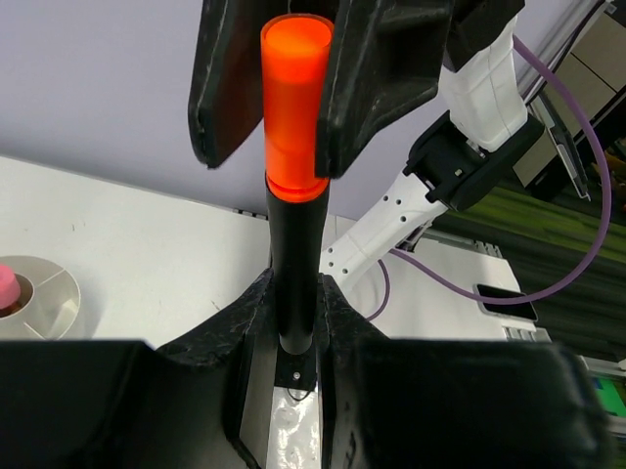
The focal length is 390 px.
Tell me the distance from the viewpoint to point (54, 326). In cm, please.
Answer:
It's about 50.2 cm away.
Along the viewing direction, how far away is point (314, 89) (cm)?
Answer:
Roughly 7.5 cm from the viewpoint.
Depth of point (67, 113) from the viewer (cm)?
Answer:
Depth: 66.3 cm.
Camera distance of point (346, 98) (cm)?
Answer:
Approximately 7.0 cm.
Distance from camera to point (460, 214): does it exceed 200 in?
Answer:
no
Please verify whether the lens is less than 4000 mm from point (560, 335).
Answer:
yes
